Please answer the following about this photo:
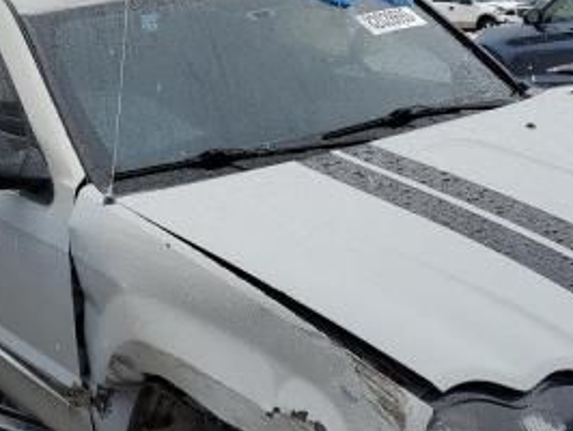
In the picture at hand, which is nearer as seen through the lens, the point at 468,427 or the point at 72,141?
the point at 468,427

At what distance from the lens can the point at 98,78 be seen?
11.5 feet

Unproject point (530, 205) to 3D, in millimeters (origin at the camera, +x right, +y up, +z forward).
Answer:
(600, 23, 2927)

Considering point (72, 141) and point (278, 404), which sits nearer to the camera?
point (278, 404)

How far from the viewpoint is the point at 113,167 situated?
10.7 ft

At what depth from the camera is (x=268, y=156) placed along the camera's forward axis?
10.9 ft

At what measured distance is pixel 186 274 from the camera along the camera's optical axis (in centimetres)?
281

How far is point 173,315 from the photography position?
286cm

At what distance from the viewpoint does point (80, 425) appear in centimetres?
348

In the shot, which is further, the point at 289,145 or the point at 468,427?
the point at 289,145

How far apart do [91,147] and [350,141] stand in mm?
739

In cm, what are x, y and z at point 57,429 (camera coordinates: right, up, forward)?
(-71, -67, 368)

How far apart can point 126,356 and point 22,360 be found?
2.37 ft

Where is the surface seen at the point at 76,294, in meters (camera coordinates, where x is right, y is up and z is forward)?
(-0.58, -0.22, 3.27)

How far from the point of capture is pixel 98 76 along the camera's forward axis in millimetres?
3516

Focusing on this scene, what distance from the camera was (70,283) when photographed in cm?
328

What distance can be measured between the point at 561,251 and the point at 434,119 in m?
1.10

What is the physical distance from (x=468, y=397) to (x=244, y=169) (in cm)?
116

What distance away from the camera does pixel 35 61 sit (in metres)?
3.53

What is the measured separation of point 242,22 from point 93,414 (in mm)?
1325

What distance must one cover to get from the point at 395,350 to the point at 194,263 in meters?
0.64
